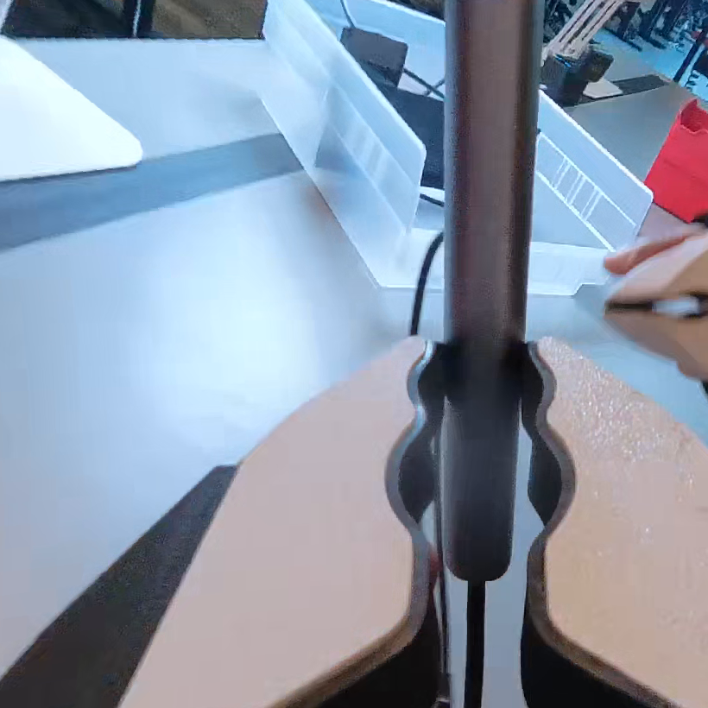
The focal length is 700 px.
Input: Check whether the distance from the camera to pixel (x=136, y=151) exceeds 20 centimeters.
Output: Yes
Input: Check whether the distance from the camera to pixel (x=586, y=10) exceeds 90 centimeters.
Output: Yes
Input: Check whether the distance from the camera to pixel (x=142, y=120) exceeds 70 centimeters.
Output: No
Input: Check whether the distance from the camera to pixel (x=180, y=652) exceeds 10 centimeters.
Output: No
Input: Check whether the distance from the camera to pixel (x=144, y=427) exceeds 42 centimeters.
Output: No
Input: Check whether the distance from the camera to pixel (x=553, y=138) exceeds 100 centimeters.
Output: No
